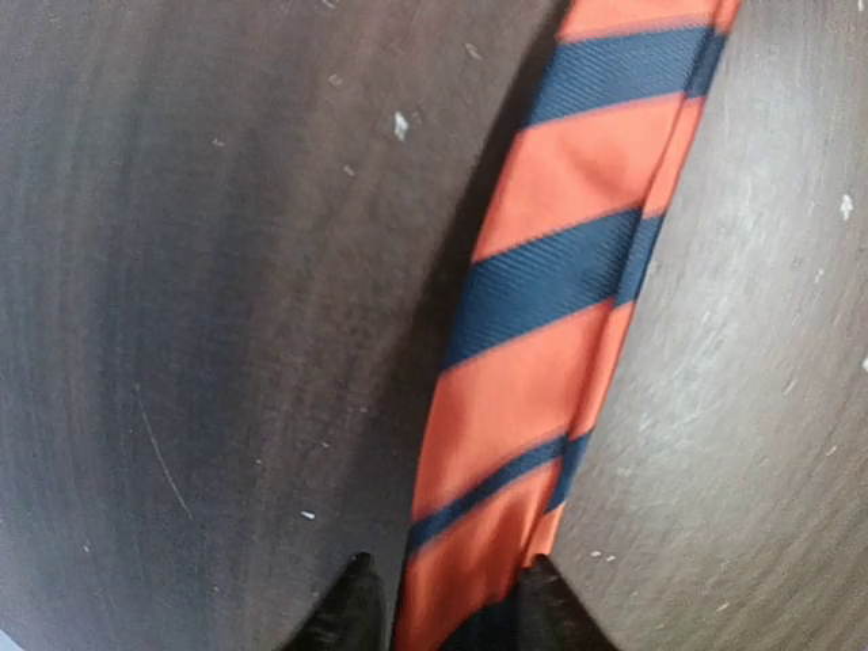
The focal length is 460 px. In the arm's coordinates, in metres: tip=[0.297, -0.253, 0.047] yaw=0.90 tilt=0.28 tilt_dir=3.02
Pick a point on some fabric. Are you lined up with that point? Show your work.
Fabric: at (589, 179)
Where the gripper would land: (452, 571)
Offset right in the picture ~ 0.027 m
Offset up in the picture ~ 0.088 m
Picture right, in the arm's axes = (cos(yaw), sin(yaw)) = (cos(0.90), sin(0.90)) = (0.622, 0.783)
Picture up, in the arm's axes = (-sin(yaw), cos(yaw)) = (-0.783, 0.622)
Move = offset right * picture right + offset up * picture up = 0.027 * (0.622, 0.783) + 0.088 * (-0.783, 0.622) = (-0.052, 0.076) m
New position = tip + move = (0.297, -0.253) + (-0.052, 0.076) = (0.245, -0.177) m
Distance to move = sqrt((-0.052)**2 + 0.076**2) = 0.092 m
Lined up (within 0.02 m)? 0.092 >= 0.02, so no
